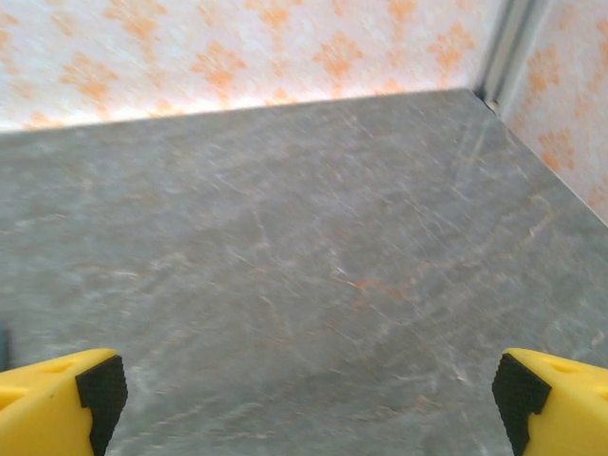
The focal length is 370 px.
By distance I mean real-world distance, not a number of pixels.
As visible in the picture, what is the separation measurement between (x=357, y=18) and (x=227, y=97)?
0.578 ft

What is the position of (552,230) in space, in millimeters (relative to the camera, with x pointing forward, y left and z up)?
(295, -199, -2)

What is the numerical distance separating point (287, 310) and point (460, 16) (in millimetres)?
409

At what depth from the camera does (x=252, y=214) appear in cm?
31.3

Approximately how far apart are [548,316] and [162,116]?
1.443 feet

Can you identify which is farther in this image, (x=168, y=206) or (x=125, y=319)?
(x=168, y=206)

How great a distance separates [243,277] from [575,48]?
0.40 m

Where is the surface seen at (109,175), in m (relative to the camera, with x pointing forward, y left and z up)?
(0.353, 0.184, 0.050)

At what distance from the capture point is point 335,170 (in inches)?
13.83

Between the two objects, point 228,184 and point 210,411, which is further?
point 228,184

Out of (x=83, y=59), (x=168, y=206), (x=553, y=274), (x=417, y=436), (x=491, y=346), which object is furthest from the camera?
(x=83, y=59)

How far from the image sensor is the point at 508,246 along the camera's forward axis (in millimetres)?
284

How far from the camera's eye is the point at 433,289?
0.26 m

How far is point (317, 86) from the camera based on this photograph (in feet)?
1.52

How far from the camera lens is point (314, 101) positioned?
0.44 metres

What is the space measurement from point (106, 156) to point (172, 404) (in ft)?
0.88

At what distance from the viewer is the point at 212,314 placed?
0.25 m

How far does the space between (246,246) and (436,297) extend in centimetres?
14.3

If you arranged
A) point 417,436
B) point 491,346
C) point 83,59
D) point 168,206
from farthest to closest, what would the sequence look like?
point 83,59 → point 168,206 → point 491,346 → point 417,436

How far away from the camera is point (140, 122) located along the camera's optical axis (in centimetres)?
41.5

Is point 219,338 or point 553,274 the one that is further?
point 553,274

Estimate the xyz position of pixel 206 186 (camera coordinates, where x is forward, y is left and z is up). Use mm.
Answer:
(338, 89, 37)

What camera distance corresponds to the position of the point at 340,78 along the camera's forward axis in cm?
46.3
